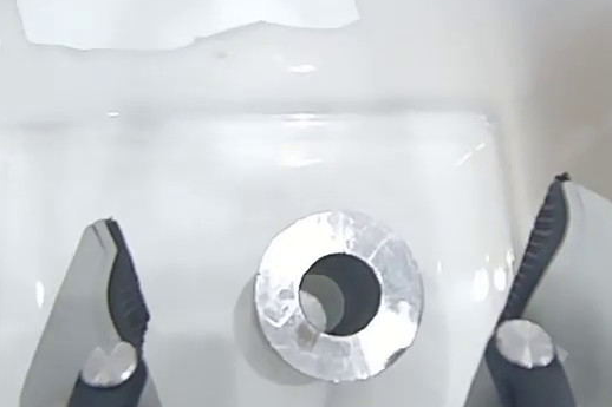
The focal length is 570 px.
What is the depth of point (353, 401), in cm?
17.0
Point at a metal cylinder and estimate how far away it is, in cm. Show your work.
Position in the image: (338, 290)
Endpoints: (337, 211), (337, 382)
Size in pixels = 382 − 211 = 171 px
Real size ≈ 3.9 cm
Distance from the camera = focal length × real size ÷ size in pixels = 570 × 3.9 ÷ 171 = 13.0 cm
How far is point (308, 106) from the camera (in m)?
0.19
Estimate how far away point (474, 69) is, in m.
0.17
